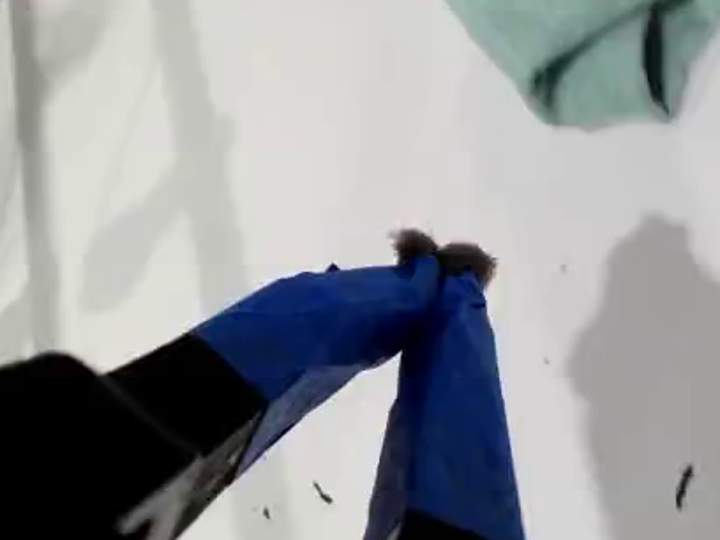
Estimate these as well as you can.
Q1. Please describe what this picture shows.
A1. Two blue gripper fingers with brownish tips meet above a white surface, with a pale green cloth at the upper right, grey shadows, and a few small dark specks.

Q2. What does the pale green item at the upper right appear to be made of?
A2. Cloth or fabric

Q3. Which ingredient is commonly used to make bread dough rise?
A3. Yeast

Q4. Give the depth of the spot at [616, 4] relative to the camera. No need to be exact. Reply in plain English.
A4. In this image, the depth of the spot at [616, 4] is roughly 237 mm.

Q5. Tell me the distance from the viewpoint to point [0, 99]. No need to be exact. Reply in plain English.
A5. Along the camera's viewing axis, point [0, 99] is 526 mm out.

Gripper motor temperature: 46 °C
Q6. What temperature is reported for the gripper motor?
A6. The gripper motor temperature is reported as 46 °C.

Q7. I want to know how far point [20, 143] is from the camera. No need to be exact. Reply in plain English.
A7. The distance from the camera to point [20, 143] is 498 mm.

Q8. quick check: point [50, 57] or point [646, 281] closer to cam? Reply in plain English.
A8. In the comparison between point [50, 57] and point [646, 281], the closer to the camera is point [646, 281].

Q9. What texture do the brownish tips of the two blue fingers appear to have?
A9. Fuzzy and bristly

